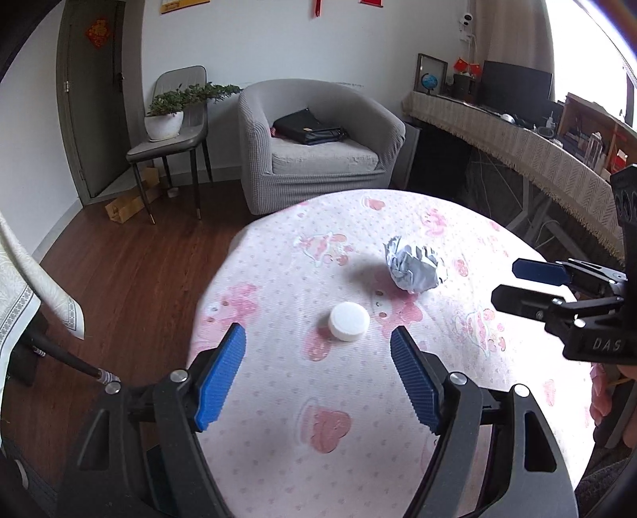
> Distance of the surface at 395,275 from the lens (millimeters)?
Looks like 200 mm.
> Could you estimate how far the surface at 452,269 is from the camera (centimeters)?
It's 24.1 cm away.
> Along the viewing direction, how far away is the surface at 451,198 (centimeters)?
153.7 cm, roughly.
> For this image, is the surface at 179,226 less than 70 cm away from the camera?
nope
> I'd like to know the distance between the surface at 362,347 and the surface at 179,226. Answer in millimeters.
~1256 mm
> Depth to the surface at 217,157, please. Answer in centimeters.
Approximately 138.8 cm.
